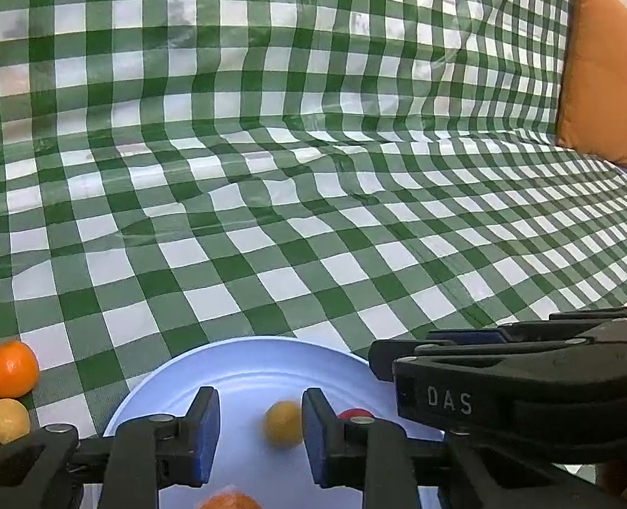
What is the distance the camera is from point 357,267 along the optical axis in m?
0.406

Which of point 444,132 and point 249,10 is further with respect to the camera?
point 444,132

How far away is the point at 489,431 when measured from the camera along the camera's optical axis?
0.352ft

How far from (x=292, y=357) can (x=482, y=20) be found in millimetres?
694

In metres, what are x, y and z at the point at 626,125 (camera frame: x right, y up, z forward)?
(0.803, 0.338, 0.956)

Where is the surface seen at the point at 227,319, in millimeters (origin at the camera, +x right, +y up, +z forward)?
(-60, -45, 321)

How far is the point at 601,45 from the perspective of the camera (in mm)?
845

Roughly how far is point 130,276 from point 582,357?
1.001ft

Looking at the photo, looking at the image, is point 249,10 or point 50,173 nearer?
point 50,173

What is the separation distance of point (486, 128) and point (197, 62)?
1.826 ft

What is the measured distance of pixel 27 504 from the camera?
55mm

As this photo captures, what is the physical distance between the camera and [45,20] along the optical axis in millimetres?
366

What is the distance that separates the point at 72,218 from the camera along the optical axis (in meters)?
0.367

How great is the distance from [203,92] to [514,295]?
0.406 metres

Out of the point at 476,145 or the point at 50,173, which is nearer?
the point at 50,173

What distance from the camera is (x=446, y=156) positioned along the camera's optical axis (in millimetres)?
648

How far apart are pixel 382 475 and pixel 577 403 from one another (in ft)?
0.158

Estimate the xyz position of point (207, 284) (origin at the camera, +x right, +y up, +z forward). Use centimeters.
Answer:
(-8.0, -2.2, 34.3)

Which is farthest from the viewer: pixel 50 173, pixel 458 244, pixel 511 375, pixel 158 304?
pixel 458 244

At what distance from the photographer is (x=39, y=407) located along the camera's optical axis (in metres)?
0.233

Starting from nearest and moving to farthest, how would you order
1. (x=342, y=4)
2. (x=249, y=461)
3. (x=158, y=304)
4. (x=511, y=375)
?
(x=511, y=375) < (x=249, y=461) < (x=158, y=304) < (x=342, y=4)

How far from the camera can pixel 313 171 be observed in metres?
0.496

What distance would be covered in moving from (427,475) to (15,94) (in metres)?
0.484
